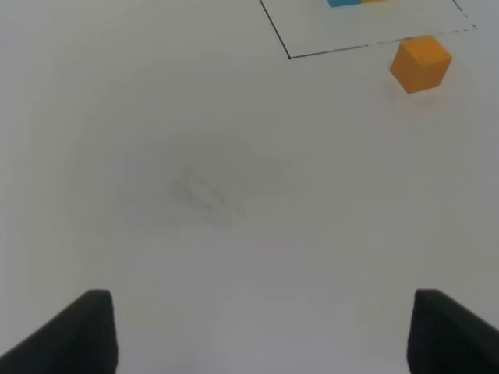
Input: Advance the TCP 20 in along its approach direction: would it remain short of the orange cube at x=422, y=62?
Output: no
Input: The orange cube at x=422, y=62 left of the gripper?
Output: no
